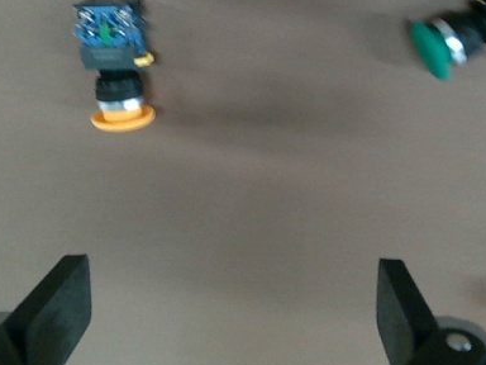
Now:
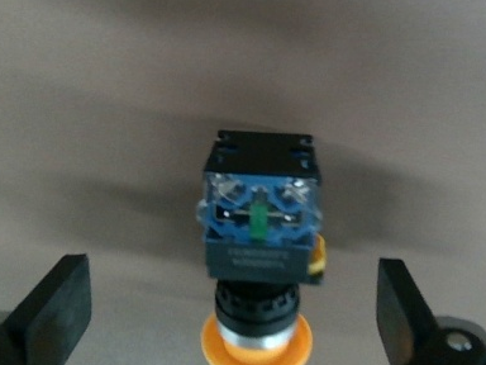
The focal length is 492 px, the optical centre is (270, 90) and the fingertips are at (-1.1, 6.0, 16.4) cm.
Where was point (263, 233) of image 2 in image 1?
[108, 40]
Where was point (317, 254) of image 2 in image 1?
[141, 54]
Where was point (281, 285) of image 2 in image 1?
[123, 71]
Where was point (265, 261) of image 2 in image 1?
[110, 56]
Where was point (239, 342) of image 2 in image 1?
[107, 108]
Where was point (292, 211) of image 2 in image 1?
[121, 26]
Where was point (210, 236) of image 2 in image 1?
[81, 44]
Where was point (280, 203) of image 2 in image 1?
[114, 22]
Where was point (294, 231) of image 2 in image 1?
[123, 38]
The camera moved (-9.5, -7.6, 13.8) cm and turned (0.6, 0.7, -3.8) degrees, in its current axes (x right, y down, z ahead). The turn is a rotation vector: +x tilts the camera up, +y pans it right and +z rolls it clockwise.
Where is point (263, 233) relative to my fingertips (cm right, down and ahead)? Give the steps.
In image 1: (108, 40)
Lens distortion: small
With the camera's turn undone = (108, 40) rotated by (-0.6, -0.7, 3.8) degrees = (105, 34)
Parallax in y = 34 - 233 = -199 px
Pixels from centre = 34 - 90 = -56 px
Depth = (focal length · move down - pixels from centre · move ahead) / parallax = (492 · (-7.6) - (-56) · 13.8) / (-199) = (-3739.2 - (-772.8)) / (-199) = -2966.4 / (-199) = 14.9 cm
Right of the camera = (x - centre x) · depth / focal length = (263 - 270) · 14.9 / 492 = -0.2 cm
Down from the camera = (y - centre y) · depth / focal length = (233 - 90) · 14.9 / 492 = 4.3 cm
Offset = (right, down, depth) - fingertips = (-0.2, 4.3, 14.9) - (-1.1, 6.0, 16.4) = (0.9, -1.7, -1.5) cm
Would closing now pinch that exact spot? maybe
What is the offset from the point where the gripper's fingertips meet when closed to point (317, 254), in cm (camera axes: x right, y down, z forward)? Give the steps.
In image 1: (141, 54)
Lens distortion: small
With the camera's turn undone = (141, 54) rotated by (-0.6, -0.7, 3.8) degrees = (137, 50)
Parallax in y = 50 - 254 = -204 px
Pixels from centre = 50 - 90 = -40 px
Depth = (focal length · move down - pixels from centre · move ahead) / parallax = (492 · (-7.6) - (-40) · 13.8) / (-204) = (-3739.2 - (-552)) / (-204) = -3187.2 / (-204) = 15.6 cm
Right of the camera = (x - centre x) · depth / focal length = (317 - 270) · 15.6 / 492 = 1.5 cm
Down from the camera = (y - centre y) · depth / focal length = (254 - 90) · 15.6 / 492 = 5.2 cm
Offset = (right, down, depth) - fingertips = (1.5, 5.2, 15.6) - (-1.1, 6.0, 16.4) = (2.6, -0.8, -0.8) cm
Would closing now pinch that exact spot? maybe
